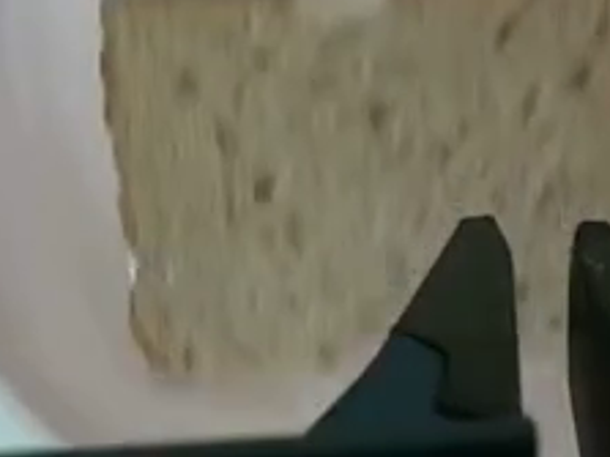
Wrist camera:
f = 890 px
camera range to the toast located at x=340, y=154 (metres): 0.162
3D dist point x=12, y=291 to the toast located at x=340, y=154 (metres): 0.069
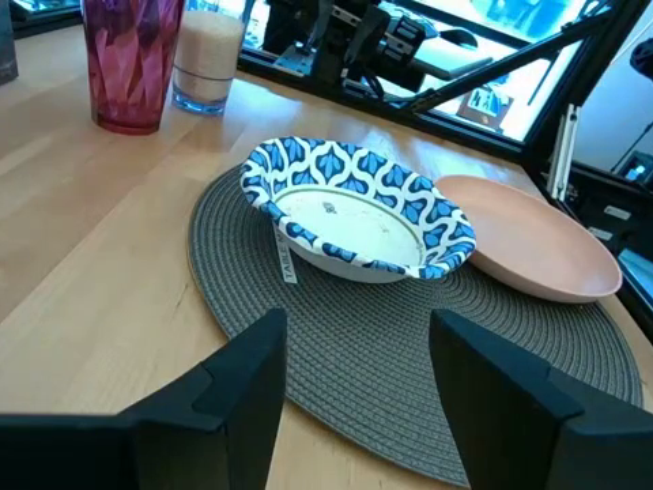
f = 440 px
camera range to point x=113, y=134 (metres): 0.397
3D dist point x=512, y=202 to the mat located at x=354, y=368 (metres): 0.339
